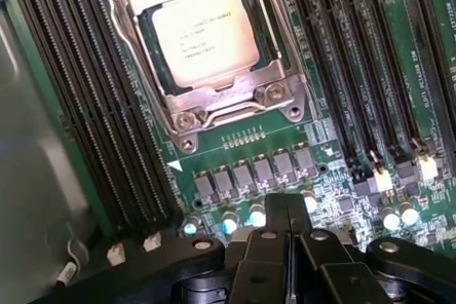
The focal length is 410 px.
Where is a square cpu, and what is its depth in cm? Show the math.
Pixel: (199, 38)
Opposite edges: (161, 52), (250, 22)
Apparent span = sqrt((250 - 161)^2 + (52 - 22)^2) = 94 px
Real span ≈ 4.3 cm
Depth = focal length * real span / apparent span = 410 * 4.3 / 94 = 18.8 cm
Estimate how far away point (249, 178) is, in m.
0.20
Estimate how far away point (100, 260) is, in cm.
20.9
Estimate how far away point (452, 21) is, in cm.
18.4
